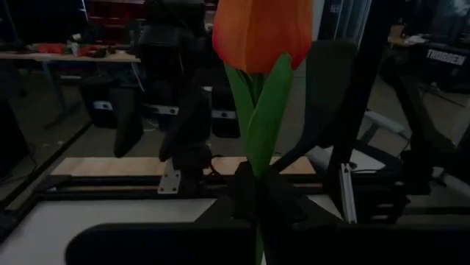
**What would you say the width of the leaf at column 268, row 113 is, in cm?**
Looks like 1.0 cm.

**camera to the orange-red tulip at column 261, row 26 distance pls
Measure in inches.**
Its depth is about 3.2 in.

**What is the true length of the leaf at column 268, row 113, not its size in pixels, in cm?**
Approximately 4.5 cm.

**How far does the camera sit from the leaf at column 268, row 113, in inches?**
The leaf at column 268, row 113 sits about 3.4 in away.

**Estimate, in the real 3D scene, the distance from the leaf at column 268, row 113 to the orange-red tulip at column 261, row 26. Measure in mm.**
I get 30 mm.

